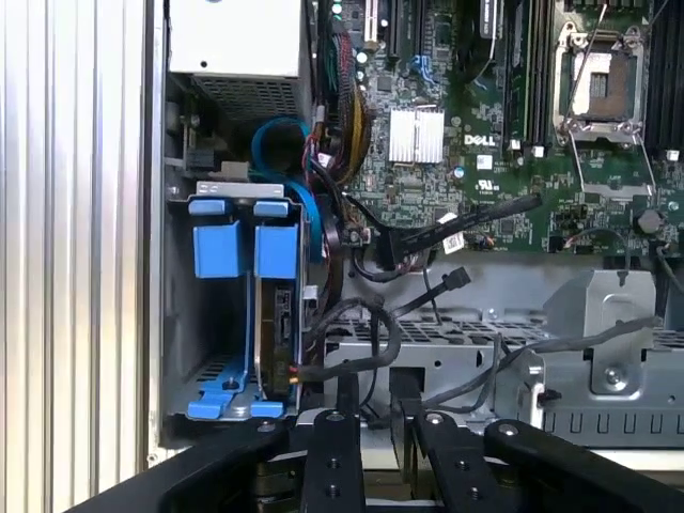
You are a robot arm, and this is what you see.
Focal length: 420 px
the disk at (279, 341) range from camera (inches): 9
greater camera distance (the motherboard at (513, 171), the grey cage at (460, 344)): motherboard
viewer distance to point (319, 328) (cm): 24
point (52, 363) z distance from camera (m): 0.37
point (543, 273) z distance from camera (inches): 15
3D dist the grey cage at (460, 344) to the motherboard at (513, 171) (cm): 16
